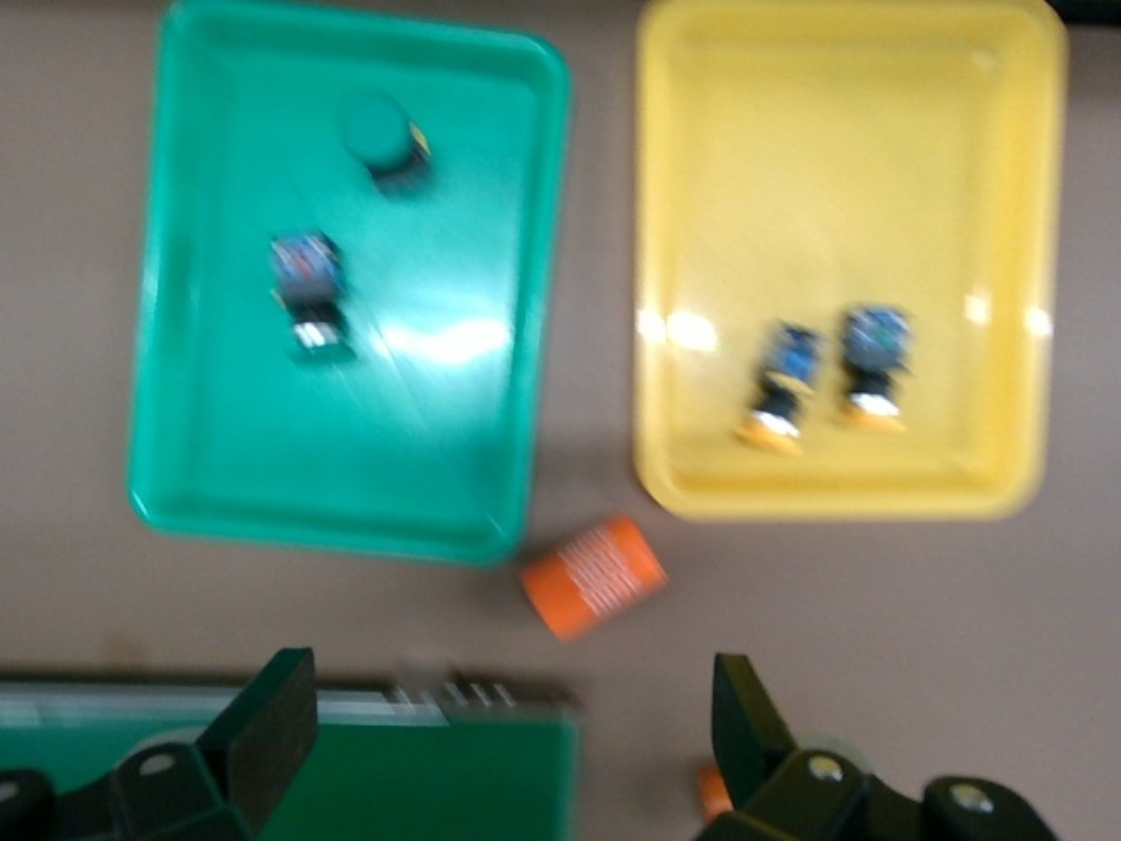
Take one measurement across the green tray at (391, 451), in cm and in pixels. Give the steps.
True span ≈ 25.3 cm
Opposite edges: (145, 259), (546, 301)
Apparent span = √((546 − 145)² + (301 − 259)²) = 403 px
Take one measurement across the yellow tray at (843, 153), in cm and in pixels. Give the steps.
True span ≈ 27.1 cm
Opposite edges: (638, 259), (1051, 259)
Apparent span = 1051 − 638 = 413 px
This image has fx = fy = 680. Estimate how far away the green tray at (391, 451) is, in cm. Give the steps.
Depth = focal length × true span / apparent span = 680 × 25.3 / 403 = 42.7 cm
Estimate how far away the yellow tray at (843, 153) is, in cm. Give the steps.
Depth = focal length × true span / apparent span = 680 × 27.1 / 413 = 44.6 cm
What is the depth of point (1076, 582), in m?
0.478
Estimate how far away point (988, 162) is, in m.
0.454
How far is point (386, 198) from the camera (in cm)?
44.6
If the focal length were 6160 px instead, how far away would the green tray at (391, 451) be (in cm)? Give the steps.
Depth = focal length × true span / apparent span = 6160 × 25.3 / 403 = 386.7 cm
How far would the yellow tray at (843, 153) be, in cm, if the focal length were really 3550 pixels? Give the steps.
Depth = focal length × true span / apparent span = 3550 × 27.1 / 413 = 232.9 cm
